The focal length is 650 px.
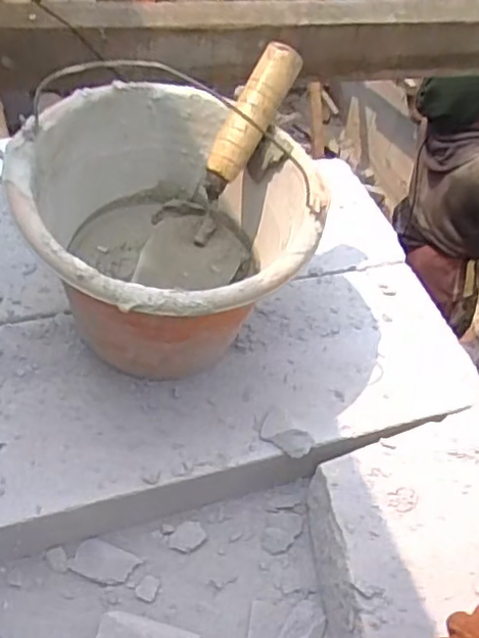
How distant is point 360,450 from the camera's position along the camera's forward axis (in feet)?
1.89

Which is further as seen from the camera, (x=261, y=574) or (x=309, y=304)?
(x=309, y=304)

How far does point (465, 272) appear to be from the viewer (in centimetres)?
243.6

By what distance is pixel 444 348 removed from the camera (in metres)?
0.68

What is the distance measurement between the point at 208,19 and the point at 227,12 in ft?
0.11

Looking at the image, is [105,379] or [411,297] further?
[411,297]

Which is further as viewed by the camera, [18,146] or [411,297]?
[411,297]

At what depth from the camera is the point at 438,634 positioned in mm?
472

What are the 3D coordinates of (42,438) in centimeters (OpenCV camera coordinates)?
(-16.6, 10.1, 54.2)

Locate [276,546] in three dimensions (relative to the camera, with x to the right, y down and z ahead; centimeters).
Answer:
(3.4, 20.9, 57.7)

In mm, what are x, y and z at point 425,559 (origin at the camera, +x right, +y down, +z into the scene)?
(153, 198, 514)

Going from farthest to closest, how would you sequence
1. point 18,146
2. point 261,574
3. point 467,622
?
point 261,574 > point 18,146 > point 467,622

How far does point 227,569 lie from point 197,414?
14.0 cm

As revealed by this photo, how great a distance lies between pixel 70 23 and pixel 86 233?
590 millimetres

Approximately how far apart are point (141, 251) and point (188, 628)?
336 millimetres

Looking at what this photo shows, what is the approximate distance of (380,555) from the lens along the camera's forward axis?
51.1 centimetres

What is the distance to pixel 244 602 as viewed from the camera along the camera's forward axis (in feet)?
1.77

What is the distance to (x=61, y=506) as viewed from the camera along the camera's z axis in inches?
19.93

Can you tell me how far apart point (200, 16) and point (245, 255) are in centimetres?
66.9

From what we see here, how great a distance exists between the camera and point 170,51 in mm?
1156

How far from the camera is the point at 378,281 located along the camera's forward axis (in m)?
0.73

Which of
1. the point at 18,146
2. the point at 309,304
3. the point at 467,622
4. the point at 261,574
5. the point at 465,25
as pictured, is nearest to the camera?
the point at 467,622

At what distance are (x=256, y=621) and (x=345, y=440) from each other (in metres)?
0.18
